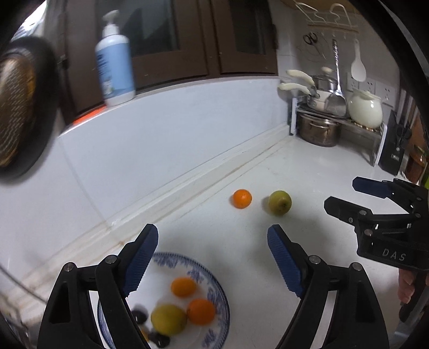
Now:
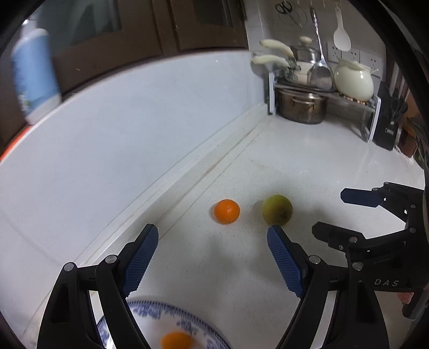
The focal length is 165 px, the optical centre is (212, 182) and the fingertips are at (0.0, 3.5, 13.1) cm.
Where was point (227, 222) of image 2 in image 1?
[241, 206]
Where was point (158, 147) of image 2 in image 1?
[198, 145]
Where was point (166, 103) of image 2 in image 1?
[209, 114]
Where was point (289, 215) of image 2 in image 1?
[288, 207]
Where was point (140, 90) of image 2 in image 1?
[193, 102]
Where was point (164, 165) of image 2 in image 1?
[200, 159]
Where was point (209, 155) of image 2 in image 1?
[235, 158]
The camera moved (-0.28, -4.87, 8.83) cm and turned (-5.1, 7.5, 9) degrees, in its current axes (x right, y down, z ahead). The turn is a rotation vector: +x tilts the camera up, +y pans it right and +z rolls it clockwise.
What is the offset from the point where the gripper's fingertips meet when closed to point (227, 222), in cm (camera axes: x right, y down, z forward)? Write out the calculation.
Match in image 1: (241, 206)
Lens distortion: small
With the camera's turn undone = (241, 206) rotated by (5.1, -7.5, -9) degrees = (221, 188)
Parallax in y = 188 − 222 = -34 px
Pixels from centre = 188 − 182 = 6 px
Depth = (focal length × move down − pixels from centre × move ahead) / parallax = (165 × (-4.87) − 6 × 8.83) / (-34) = (-803.55 − 52.98) / (-34) = -856.53 / (-34) = 25.2 cm
Right of the camera ≈ 2.4 cm
Down from the camera ≈ 6.3 cm
Offset = (right, down, depth) − fingertips = (2.4, 6.3, 25.2) − (0.0, 3.5, 13.1) = (2.4, 2.8, 12.1) cm
Between the fingers? no
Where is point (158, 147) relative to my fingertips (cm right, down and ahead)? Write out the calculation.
Match in image 1: (198, 145)
Lens distortion: small
With the camera's turn undone = (198, 145) rotated by (5.1, -7.5, -9) degrees = (168, 133)
Parallax in y = 133 − 147 = -14 px
Pixels from centre = 133 − 182 = -49 px
Depth = (focal length × move down − pixels from centre × move ahead) / parallax = (165 × (-4.87) − (-49) × 8.83) / (-14) = (-803.55 − (-432.67)) / (-14) = -370.88 / (-14) = 26.5 cm
Right of the camera ≈ -9.1 cm
Down from the camera ≈ -5.9 cm
Offset = (right, down, depth) − fingertips = (-9.1, -5.9, 26.5) − (0.0, 3.5, 13.1) = (-9.1, -9.4, 13.4) cm
Between the fingers? no
